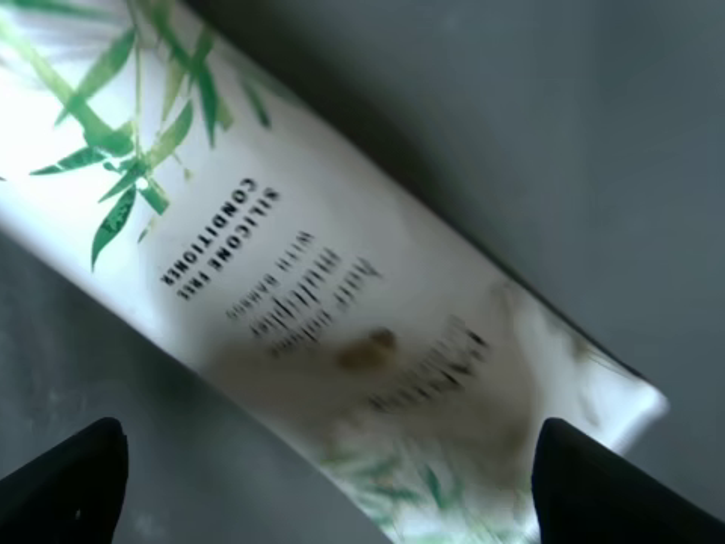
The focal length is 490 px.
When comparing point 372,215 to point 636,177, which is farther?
point 636,177

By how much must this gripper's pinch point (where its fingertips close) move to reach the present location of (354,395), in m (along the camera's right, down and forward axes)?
(0.007, -0.010, 0.001)

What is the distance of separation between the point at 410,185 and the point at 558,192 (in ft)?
0.12

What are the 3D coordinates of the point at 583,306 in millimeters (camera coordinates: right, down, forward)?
(58, 9, 133)

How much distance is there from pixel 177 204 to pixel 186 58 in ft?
0.07

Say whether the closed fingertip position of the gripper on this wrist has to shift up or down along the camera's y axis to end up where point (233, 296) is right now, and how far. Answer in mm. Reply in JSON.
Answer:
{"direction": "up", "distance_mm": 30}

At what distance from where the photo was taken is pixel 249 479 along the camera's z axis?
0.13 m

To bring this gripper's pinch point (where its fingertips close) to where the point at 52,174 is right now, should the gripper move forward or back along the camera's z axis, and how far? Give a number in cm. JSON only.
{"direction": "back", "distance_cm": 2.3}

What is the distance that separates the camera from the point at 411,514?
10.9cm

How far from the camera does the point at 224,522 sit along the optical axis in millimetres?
130

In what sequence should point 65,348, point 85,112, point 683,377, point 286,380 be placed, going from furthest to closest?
point 683,377 → point 65,348 → point 286,380 → point 85,112

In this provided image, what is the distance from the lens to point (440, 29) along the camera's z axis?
0.11 meters

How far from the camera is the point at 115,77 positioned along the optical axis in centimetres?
7.0

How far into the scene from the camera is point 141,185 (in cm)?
7.5

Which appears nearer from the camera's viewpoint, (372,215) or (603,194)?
(372,215)

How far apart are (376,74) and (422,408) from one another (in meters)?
0.07

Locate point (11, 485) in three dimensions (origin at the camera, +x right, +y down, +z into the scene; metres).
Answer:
(-0.048, 0.029, 0.063)

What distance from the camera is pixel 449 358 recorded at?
0.10 meters

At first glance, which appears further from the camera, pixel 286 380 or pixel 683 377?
pixel 683 377

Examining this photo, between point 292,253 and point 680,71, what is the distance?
107 mm

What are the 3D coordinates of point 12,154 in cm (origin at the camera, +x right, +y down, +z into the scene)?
(-5.3, -1.8, 7.0)

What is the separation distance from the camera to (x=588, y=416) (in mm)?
120

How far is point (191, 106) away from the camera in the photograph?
0.246ft

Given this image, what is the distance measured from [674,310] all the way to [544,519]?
0.263 feet

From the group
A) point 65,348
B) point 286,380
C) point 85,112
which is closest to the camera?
point 85,112

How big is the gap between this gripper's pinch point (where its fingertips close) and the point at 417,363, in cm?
2.5

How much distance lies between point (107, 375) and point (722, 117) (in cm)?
16.5
